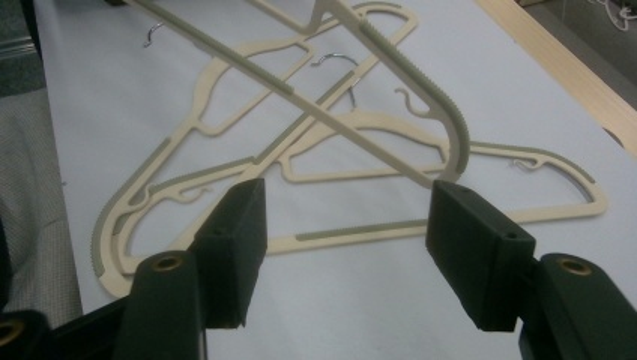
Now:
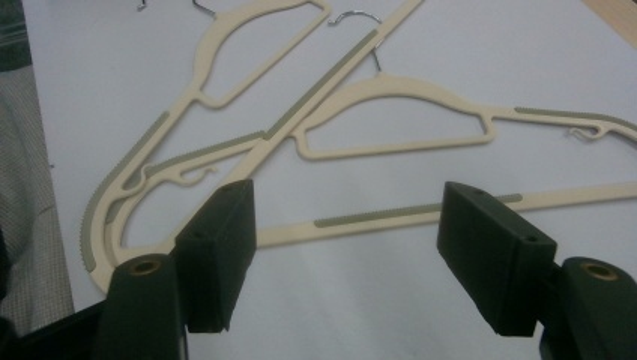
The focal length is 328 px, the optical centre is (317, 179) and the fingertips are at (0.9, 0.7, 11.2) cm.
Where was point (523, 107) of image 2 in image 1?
[476, 141]
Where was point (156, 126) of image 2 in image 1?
[159, 150]
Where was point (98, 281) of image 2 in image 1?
[106, 285]
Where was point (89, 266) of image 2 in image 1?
[98, 271]
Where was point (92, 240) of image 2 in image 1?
[101, 248]
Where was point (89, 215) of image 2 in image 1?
[100, 225]
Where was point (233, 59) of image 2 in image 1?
[228, 93]
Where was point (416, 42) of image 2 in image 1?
[387, 83]
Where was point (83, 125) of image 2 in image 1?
[92, 147]
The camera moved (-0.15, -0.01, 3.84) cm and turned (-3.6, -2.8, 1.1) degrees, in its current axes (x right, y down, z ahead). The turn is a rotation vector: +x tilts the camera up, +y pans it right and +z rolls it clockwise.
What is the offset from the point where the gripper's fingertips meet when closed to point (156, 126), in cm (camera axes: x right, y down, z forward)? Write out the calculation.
Match in image 1: (159, 150)
Lens distortion: small
Without the rotation = (159, 150) rotated by (3.6, 2.8, -1.1) degrees = (177, 133)
Parallax in x = 177 - 156 = 21 px
Pixels from centre = 177 - 317 = -140 px
Depth = (focal length × move right - pixels from centre × move ahead) / parallax = (328 × (-0.15) - (-140) × 3.84) / 21 = (-49.2 - (-537.6)) / 21 = 488.4 / 21 = 23.3 cm
Right of the camera ≈ -11.6 cm
Down from the camera ≈ -3.8 cm
From the fingertips = (right, down, depth) - fingertips = (-11.6, -3.8, 23.3) - (0.9, 0.7, 11.2) = (-12.5, -4.5, 12.1) cm
Would the fingertips close on that exact spot? no
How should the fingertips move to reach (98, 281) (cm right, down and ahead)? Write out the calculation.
Match in image 1: (106, 285)
Lens distortion: small
Without the rotation = (106, 285) rotated by (3.6, 2.8, -1.1) degrees = (133, 264)
Parallax in x = 133 - 98 = 35 px
Pixels from centre = 133 - 317 = -184 px
Depth = (focal length × move right - pixels from centre × move ahead) / parallax = (328 × (-0.15) - (-184) × 3.84) / 35 = (-49.2 - (-706.56)) / 35 = 657.36 / 35 = 18.8 cm
Right of the camera ≈ -12.7 cm
Down from the camera ≈ 5.9 cm
From the fingertips = (right, down, depth) - fingertips = (-12.7, 5.9, 18.8) - (0.9, 0.7, 11.2) = (-13.6, 5.2, 7.6) cm
Would the fingertips close on that exact spot? no
